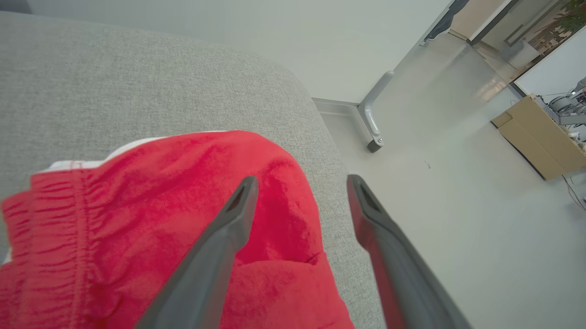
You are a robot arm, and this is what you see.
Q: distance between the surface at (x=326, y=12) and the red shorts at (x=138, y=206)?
65.3cm
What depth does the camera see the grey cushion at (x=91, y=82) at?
18.6cm
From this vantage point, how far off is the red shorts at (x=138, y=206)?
11.5cm
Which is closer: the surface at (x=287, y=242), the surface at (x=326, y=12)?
the surface at (x=287, y=242)
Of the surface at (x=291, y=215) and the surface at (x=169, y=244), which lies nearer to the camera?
the surface at (x=169, y=244)
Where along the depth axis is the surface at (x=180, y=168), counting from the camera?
13.1cm
